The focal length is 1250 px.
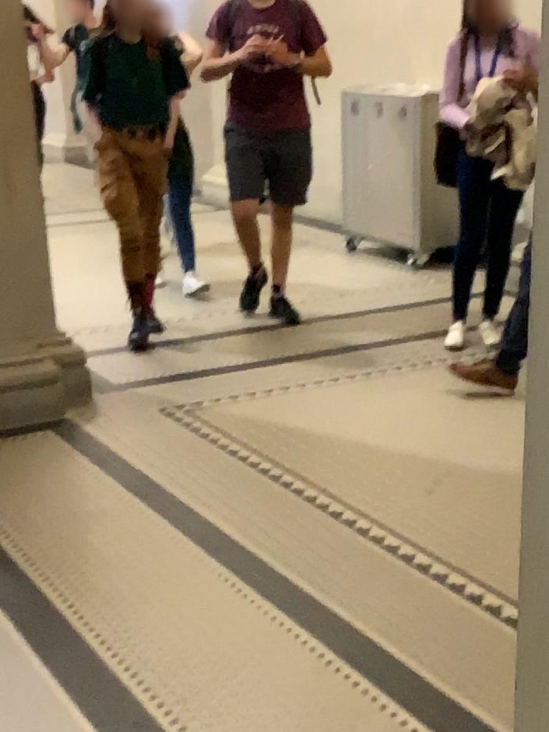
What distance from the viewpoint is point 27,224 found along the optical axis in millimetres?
4867

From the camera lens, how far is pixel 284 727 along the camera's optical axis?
2.65 meters

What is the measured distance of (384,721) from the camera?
266 centimetres

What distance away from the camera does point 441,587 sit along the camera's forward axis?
10.8 ft

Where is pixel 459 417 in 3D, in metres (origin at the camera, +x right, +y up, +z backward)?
(0.70, -0.20, -4.71)

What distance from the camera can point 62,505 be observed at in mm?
4028

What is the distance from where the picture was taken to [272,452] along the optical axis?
4414 mm

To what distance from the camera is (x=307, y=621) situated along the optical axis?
124 inches

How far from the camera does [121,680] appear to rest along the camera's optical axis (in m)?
2.89

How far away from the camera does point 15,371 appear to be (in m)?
4.89
